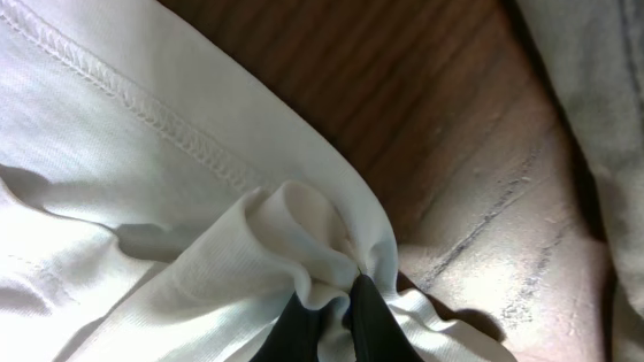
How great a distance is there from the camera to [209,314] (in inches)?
3.79

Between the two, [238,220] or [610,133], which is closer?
[610,133]

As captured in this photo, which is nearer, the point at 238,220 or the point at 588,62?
the point at 588,62

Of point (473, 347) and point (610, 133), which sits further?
point (473, 347)

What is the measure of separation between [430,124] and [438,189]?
1.5 centimetres

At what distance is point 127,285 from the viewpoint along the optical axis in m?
0.100

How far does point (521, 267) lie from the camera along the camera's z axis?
9.0 centimetres

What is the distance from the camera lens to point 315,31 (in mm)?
78

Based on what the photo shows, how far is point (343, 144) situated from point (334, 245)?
0.079 feet

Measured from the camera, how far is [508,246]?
0.291 feet

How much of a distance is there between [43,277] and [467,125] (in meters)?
0.116

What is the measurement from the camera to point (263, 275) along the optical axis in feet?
0.293

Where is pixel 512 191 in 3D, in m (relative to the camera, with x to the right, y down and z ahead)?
(0.044, 0.002, 0.084)

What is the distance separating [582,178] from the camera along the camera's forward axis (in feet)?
0.266

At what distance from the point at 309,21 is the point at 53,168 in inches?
2.79

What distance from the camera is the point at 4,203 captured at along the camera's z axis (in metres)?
0.094

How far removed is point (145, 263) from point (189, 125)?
39 mm

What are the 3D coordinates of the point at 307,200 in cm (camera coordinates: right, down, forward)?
(-0.3, 0.4, 8.7)

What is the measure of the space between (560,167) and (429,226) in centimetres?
3.2

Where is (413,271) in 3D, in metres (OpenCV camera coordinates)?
(0.023, 0.023, 0.094)

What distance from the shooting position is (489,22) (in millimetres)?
73
